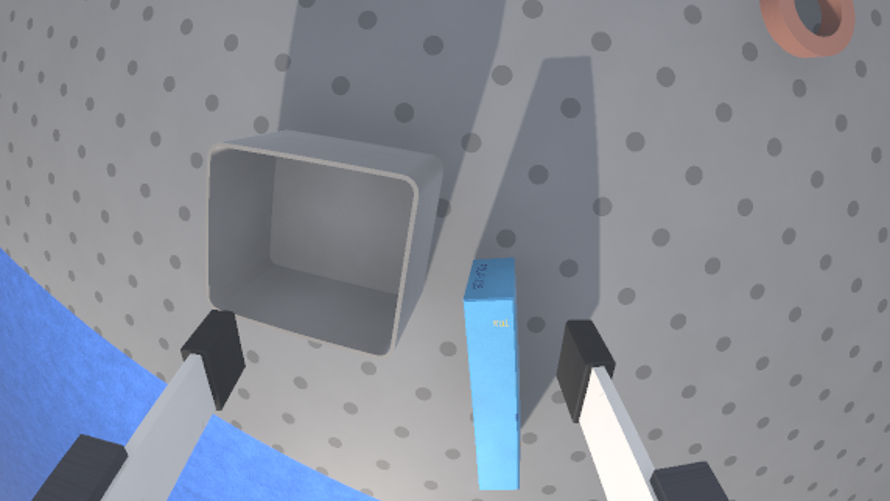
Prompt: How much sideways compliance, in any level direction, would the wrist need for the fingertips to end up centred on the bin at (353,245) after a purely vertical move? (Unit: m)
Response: 0.052

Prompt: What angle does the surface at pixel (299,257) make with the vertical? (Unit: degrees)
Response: 90

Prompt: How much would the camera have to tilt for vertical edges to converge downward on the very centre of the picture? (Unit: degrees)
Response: 20

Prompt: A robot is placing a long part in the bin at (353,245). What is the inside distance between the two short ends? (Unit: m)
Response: 0.086

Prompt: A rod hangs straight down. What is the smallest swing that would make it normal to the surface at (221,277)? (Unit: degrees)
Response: 90

